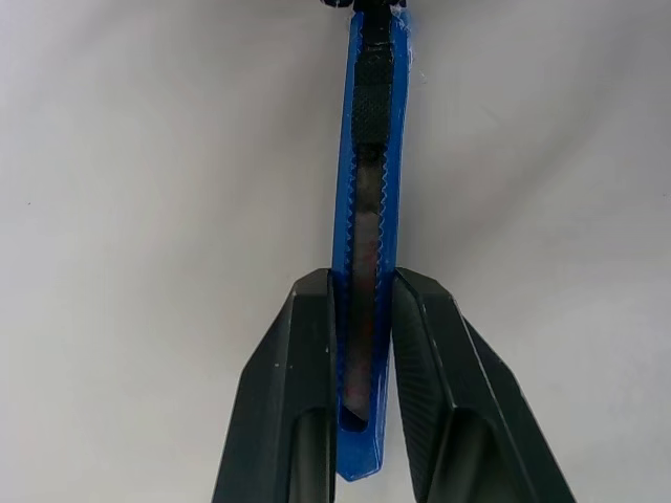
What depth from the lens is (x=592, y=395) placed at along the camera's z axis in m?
0.103

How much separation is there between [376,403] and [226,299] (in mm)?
54

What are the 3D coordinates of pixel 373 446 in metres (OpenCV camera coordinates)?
(0.009, 0.045, 0.094)

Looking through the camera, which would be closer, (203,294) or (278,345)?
(278,345)

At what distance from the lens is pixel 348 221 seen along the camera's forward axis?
9.5 centimetres

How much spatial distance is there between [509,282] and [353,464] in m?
0.060

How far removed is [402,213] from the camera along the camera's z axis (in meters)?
0.113

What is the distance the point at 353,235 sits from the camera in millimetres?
95

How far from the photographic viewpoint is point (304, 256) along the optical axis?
11.6 cm

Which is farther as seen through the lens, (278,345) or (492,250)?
(492,250)

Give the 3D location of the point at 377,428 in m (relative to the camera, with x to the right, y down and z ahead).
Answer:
(0.010, 0.040, 0.094)

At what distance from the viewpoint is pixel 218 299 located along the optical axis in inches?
4.82

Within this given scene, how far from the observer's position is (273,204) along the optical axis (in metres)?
0.117

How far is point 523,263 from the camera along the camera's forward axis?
0.107m

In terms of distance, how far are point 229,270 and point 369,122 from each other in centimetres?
5.9

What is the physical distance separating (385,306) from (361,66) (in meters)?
0.056

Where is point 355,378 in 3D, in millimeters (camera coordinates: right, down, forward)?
(5, 28, 92)

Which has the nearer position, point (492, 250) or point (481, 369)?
point (481, 369)

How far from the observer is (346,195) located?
0.312 feet

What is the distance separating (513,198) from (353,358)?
6.0 centimetres
